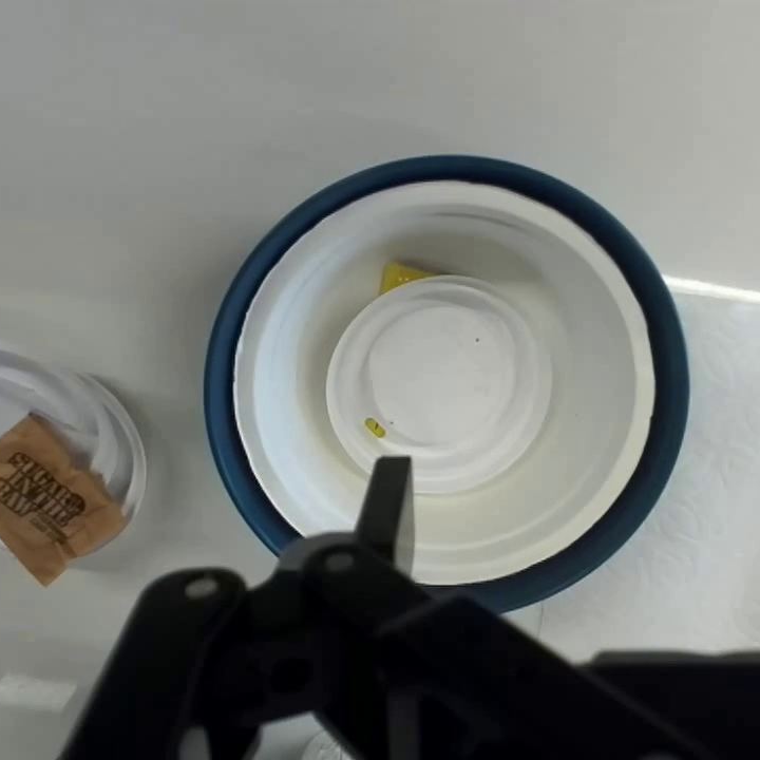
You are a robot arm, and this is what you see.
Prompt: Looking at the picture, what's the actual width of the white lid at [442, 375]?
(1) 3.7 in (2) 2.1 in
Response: (1)

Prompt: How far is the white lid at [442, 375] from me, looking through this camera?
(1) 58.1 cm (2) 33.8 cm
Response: (2)

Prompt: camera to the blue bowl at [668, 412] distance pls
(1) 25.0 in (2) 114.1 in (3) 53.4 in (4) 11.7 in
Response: (4)

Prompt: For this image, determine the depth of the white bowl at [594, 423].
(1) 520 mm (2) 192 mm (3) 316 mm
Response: (3)

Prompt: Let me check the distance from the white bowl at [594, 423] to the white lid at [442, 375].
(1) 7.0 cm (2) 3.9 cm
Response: (1)

